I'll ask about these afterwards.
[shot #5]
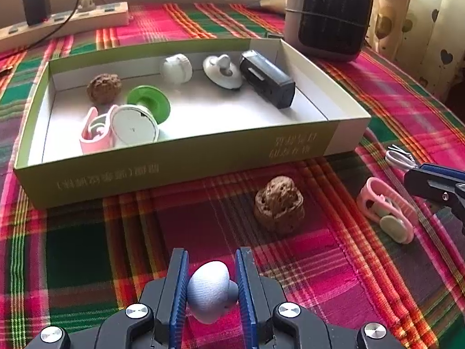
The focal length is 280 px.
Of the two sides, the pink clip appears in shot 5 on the right.
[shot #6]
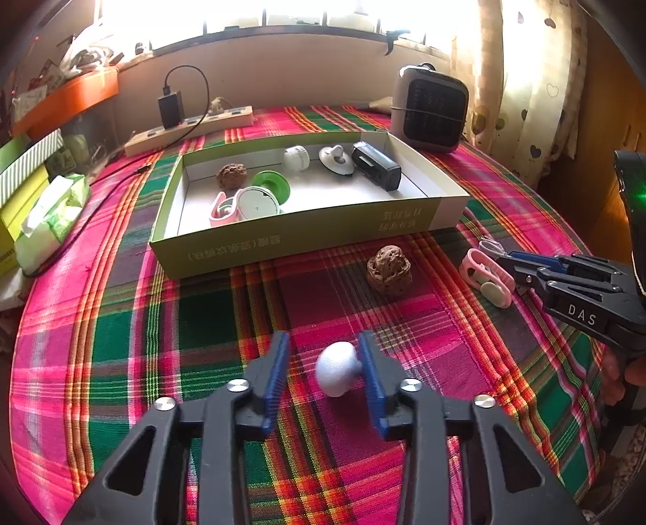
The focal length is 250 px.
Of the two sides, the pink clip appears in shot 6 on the right.
